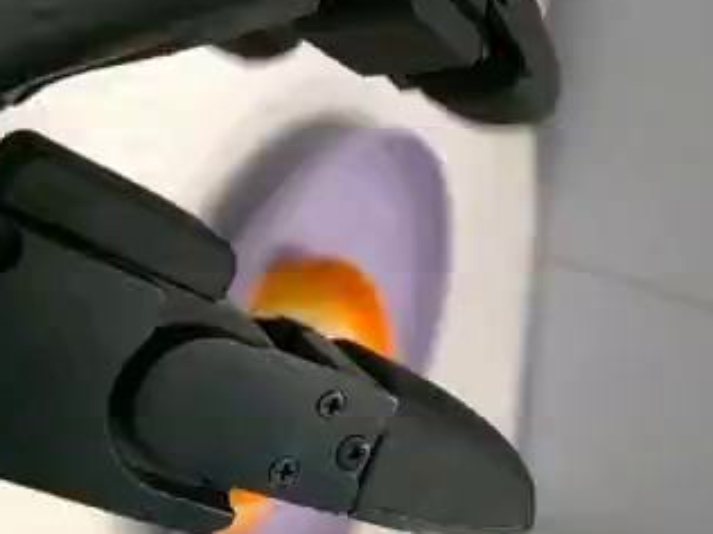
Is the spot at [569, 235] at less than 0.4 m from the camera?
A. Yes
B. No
B. No
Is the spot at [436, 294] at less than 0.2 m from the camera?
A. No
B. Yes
A. No
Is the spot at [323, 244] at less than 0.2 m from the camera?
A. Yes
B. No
B. No
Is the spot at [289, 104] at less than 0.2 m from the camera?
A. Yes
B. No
B. No
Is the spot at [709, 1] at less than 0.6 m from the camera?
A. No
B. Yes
B. Yes
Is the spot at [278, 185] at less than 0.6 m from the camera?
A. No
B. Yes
B. Yes
